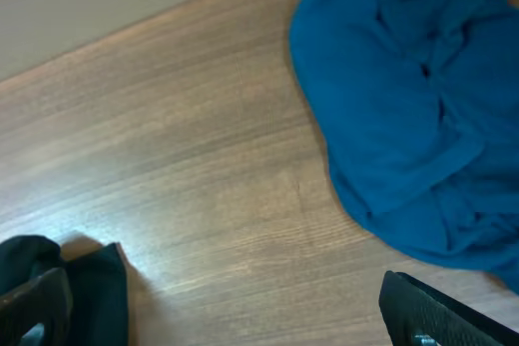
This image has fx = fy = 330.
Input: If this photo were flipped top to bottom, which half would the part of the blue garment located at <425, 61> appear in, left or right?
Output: right
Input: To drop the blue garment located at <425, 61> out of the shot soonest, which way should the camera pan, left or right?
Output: left
